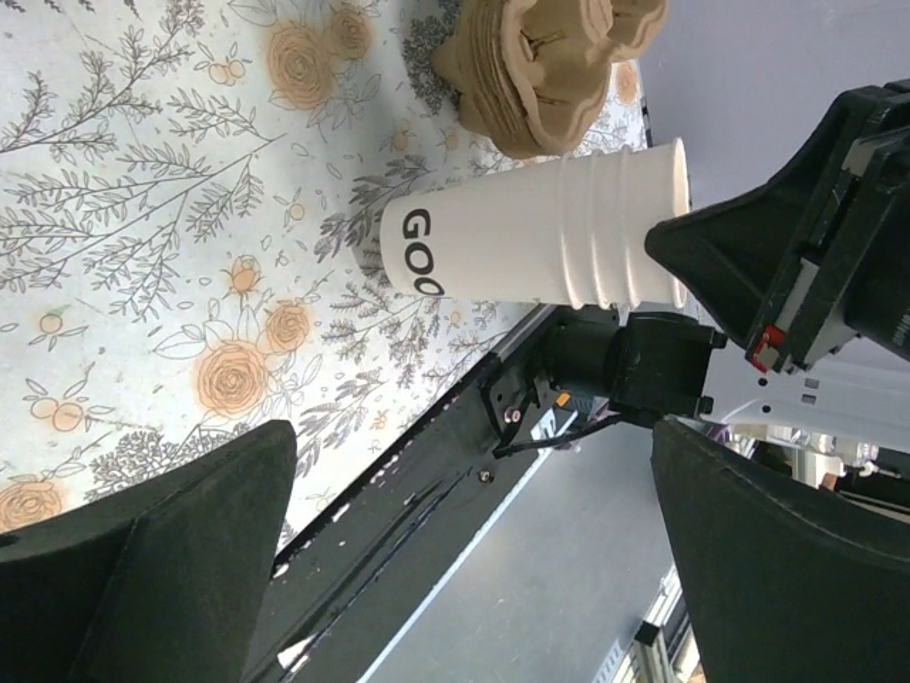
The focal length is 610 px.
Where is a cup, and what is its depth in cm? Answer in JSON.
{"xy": [525, 235], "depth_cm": 32.6}
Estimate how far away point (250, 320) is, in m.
0.329
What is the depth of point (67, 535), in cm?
7.6
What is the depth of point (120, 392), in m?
0.283
